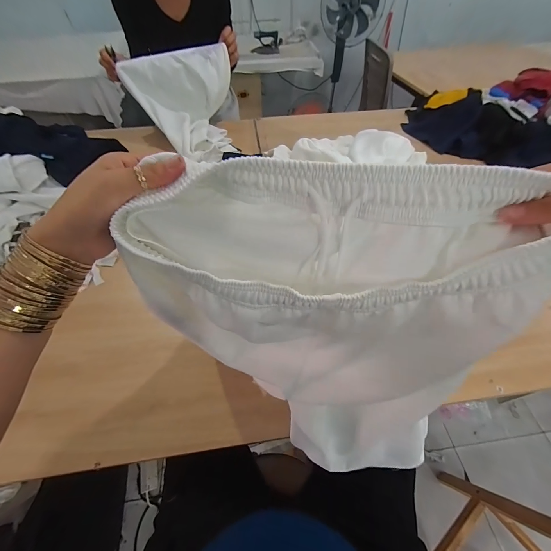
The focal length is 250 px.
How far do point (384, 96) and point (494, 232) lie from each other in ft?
5.689

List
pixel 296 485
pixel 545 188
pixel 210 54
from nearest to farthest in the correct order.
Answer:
1. pixel 545 188
2. pixel 296 485
3. pixel 210 54

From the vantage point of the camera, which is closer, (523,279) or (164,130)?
(523,279)

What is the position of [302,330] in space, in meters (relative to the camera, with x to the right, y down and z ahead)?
(0.034, 0.068, 0.315)

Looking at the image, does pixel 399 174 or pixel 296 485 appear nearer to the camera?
pixel 399 174

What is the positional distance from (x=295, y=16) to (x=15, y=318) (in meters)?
2.697

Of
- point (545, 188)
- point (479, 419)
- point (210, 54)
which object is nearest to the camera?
point (545, 188)

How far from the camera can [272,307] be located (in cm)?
26.2

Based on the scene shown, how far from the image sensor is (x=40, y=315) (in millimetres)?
212

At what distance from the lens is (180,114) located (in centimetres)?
93.9

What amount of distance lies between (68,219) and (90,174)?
0.039 metres

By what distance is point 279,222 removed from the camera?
23.9 centimetres

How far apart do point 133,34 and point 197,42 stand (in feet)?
0.820

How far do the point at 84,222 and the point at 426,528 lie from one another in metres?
1.388

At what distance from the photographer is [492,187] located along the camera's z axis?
186mm

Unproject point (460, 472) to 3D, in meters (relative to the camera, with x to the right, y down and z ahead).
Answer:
(0.710, 0.758, 0.976)

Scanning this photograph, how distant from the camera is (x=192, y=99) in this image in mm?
909

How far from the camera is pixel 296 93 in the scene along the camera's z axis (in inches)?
88.49

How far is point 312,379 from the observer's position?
0.373 metres

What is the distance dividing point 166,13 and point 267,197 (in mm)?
1168

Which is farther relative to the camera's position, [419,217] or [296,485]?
[296,485]

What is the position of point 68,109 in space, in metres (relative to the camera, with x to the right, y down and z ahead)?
(-1.152, -0.925, 1.415)

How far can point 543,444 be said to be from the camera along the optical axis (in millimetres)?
1011
